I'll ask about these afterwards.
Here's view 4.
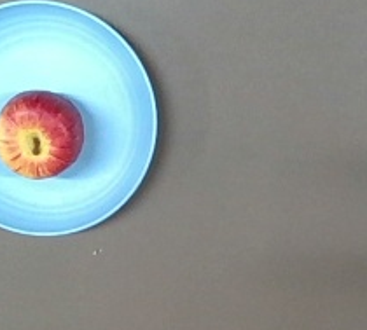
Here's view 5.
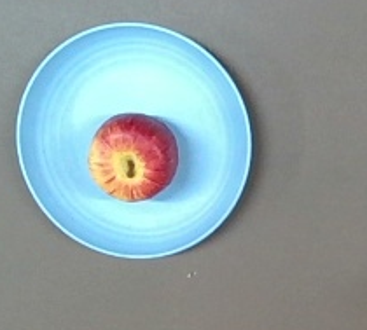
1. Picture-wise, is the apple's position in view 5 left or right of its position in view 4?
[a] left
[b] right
[b] right
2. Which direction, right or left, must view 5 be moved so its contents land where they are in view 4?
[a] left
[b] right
[a] left
